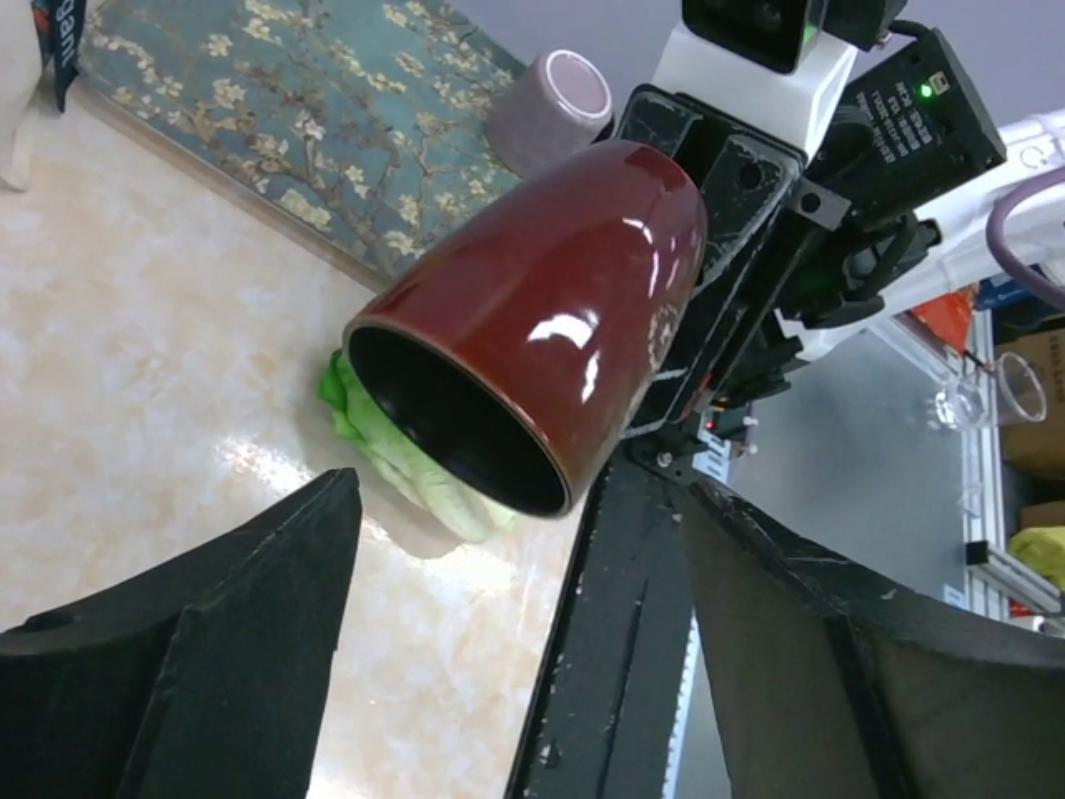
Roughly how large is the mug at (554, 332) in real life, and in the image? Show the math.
Real size ≈ 9.5 cm
Opposite edges: (422, 449), (701, 204)
Size in pixels = √((701 - 422)² + (449 - 204)²) = 371 px
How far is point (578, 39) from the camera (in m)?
0.760
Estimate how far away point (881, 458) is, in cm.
82.9
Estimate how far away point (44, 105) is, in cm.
47.4
